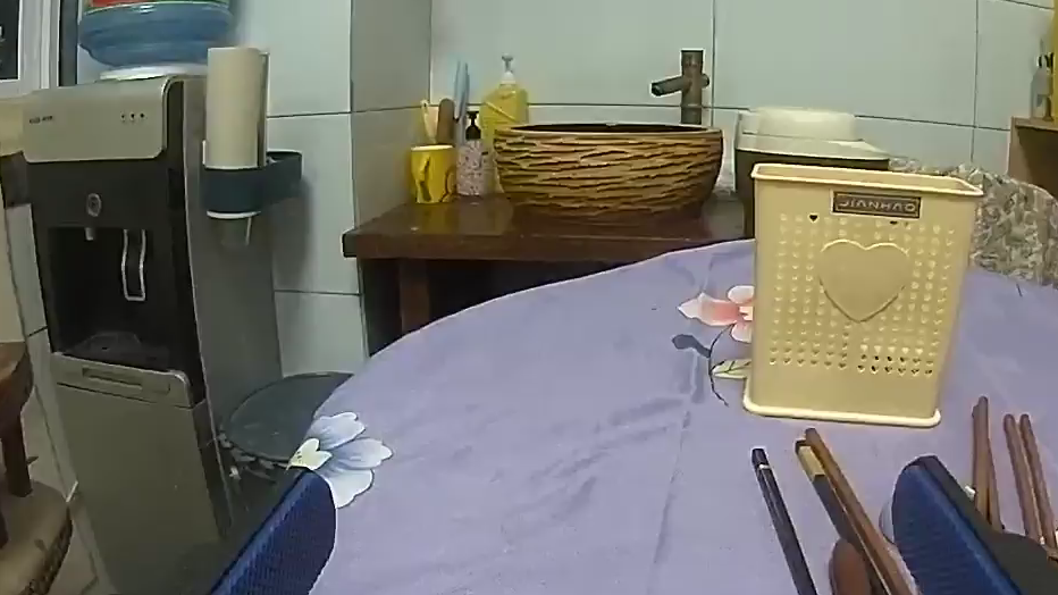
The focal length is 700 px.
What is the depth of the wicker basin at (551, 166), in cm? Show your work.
Physical size ~ 13.2 cm
Opposite edges: (608, 124), (608, 214)
Size in pixels = 214 - 124 = 90 px
Distance from the camera = focal length * physical size / size in pixels = 700 * 13.2 / 90 = 102.7 cm
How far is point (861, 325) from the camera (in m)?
0.407
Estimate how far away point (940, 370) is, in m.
0.405
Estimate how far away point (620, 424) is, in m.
0.420
